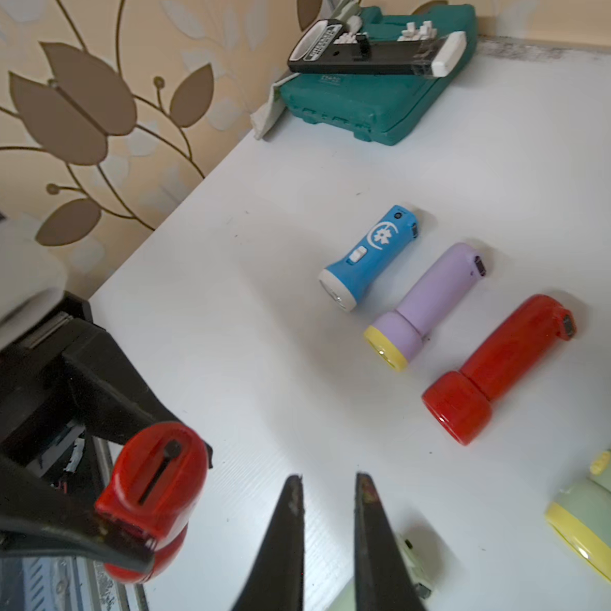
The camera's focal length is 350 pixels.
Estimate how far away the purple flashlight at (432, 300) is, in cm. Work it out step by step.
Actual size ≈ 12.1 cm
Opposite edges: (379, 354), (479, 254)
Size in pixels = √((479 − 379)² + (354 − 254)²) = 141 px
Depth = focal length × actual size ÷ size in pixels = 350 × 12.1 ÷ 141 = 30.0 cm
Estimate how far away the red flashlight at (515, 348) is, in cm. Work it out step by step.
Actual size ≈ 12.0 cm
Opposite edges: (441, 423), (560, 304)
Size in pixels = √((560 − 441)² + (423 − 304)²) = 168 px
Depth = focal length × actual size ÷ size in pixels = 350 × 12.0 ÷ 168 = 25.0 cm
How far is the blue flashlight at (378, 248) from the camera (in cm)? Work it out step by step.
Actual size ≈ 11.4 cm
Opposite edges: (331, 296), (413, 214)
Size in pixels = √((413 − 331)² + (296 − 214)²) = 116 px
Depth = focal length × actual size ÷ size in pixels = 350 × 11.4 ÷ 116 = 34.4 cm
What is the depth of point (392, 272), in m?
0.36
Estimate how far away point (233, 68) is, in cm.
60.3
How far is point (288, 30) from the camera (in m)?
0.63
